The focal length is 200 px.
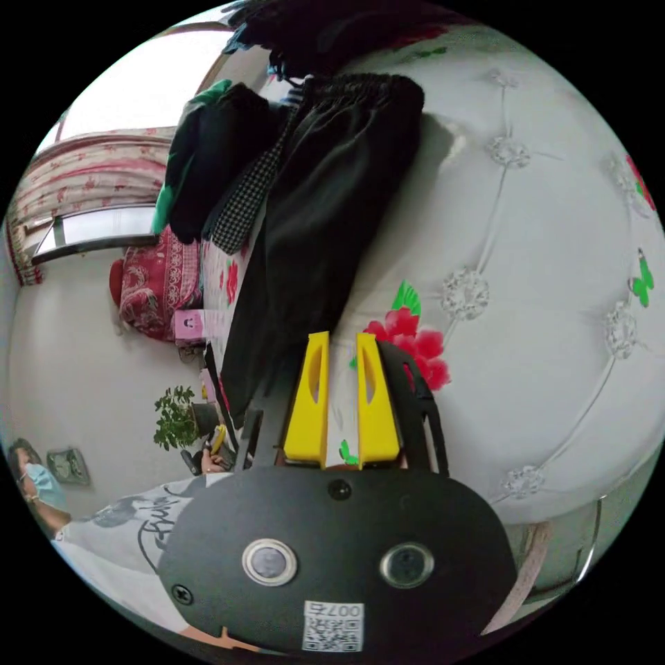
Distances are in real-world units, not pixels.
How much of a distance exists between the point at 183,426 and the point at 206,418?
0.21m

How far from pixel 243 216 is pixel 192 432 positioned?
1.44 m

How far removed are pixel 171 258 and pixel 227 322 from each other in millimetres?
1425

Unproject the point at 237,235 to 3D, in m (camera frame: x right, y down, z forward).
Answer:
(-0.251, -0.284, 0.457)

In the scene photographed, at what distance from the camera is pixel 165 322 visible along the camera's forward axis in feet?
4.87

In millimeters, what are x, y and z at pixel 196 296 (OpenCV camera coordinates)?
(-1207, -392, 1507)

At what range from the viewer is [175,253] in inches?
55.29

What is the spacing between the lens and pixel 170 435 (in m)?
1.04

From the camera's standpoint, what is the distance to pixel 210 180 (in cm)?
29.4

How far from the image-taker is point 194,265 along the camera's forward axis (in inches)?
59.57

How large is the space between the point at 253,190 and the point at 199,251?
1663mm

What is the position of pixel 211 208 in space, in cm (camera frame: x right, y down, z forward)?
(-30.0, -33.2, 37.5)

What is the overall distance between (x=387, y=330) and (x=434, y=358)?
0.06 m

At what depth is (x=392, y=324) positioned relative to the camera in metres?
0.21

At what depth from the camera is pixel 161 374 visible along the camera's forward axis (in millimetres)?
1564

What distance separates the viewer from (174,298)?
140.6 cm

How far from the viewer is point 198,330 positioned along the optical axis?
1465mm

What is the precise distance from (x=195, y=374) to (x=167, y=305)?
0.79 metres
